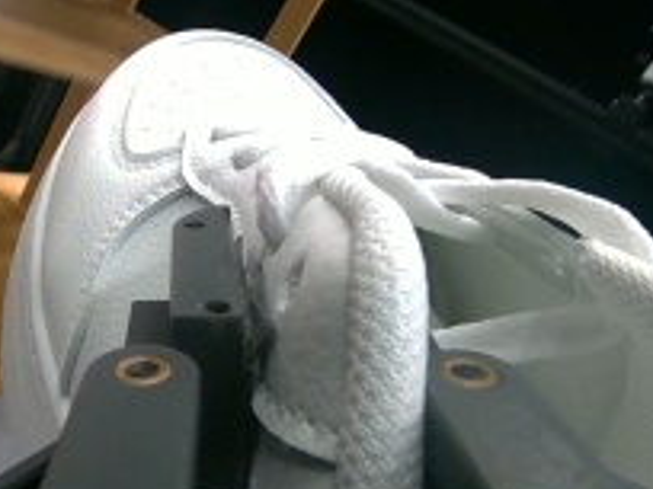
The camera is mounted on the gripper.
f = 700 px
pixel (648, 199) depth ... 117.9 cm
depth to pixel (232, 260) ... 10.0 cm
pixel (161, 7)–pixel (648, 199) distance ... 105.2 cm
